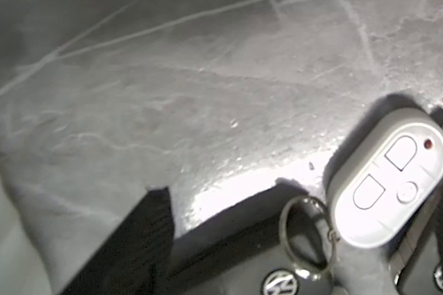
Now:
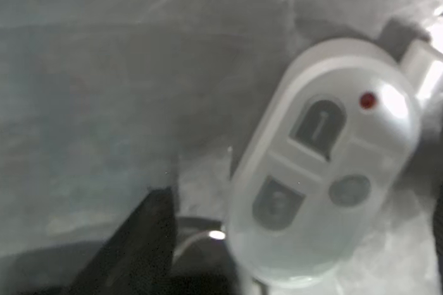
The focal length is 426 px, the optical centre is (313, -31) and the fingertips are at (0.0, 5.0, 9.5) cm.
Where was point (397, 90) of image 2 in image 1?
[442, 140]
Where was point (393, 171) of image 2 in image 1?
[433, 185]
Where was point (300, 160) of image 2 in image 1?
[386, 172]
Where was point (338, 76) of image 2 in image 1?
[415, 129]
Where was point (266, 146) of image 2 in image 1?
[369, 162]
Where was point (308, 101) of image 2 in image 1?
[397, 140]
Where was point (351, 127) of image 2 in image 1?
[417, 158]
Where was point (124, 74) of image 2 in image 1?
[291, 111]
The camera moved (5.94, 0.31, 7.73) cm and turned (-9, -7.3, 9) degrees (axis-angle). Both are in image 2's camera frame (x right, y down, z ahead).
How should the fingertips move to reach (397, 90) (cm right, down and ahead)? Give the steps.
In image 1: (442, 140)
Lens distortion: small
Without the rotation = (442, 140) rotated by (9, 7.3, -9) degrees = (517, 47)
Disparity in x = 517 - 397 = 120 px
Pixels from centre = 517 - 313 = 204 px
Depth = (focal length * move right - pixels from centre * move ahead) / disparity = (426 * 5.94 - 204 * 7.73) / 120 = (2530.44 - 1576.92) / 120 = 953.52 / 120 = 7.9 cm
Right of the camera: about 1.6 cm
Down from the camera: about 2.1 cm
Offset = (right, down, depth) - fingertips = (1.6, 2.1, 7.9) - (0.0, 5.0, 9.5) = (1.6, -2.9, -1.6) cm
Would the fingertips close on that exact spot? no
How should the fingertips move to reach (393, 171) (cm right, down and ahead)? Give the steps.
In image 1: (433, 185)
Lens distortion: small
Without the rotation = (433, 185) rotated by (9, 7.3, -9) degrees = (512, 90)
Disparity in x = 512 - 393 = 119 px
Pixels from centre = 512 - 313 = 199 px
Depth = (focal length * move right - pixels from centre * move ahead) / disparity = (426 * 5.94 - 199 * 7.73) / 119 = (2530.44 - 1538.27) / 119 = 992.17 / 119 = 8.3 cm
Right of the camera: about 1.6 cm
Down from the camera: about 3.7 cm
Offset = (right, down, depth) - fingertips = (1.6, 3.7, 8.3) - (0.0, 5.0, 9.5) = (1.6, -1.3, -1.2) cm
Would the fingertips close on that exact spot? maybe
